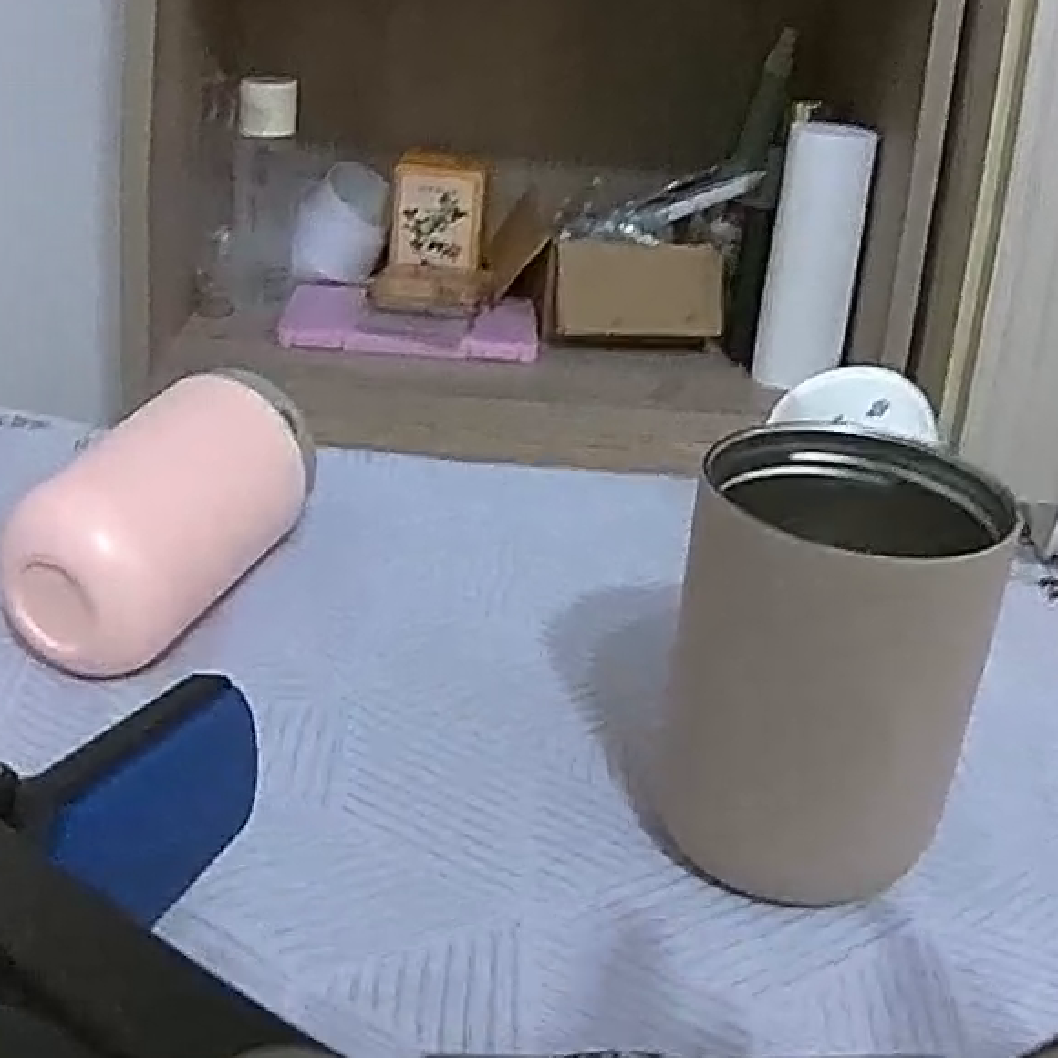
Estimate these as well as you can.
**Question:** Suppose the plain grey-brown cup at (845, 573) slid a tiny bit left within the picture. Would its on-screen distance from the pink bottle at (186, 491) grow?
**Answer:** no

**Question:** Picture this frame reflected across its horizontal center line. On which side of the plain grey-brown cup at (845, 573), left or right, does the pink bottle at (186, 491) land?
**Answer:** left

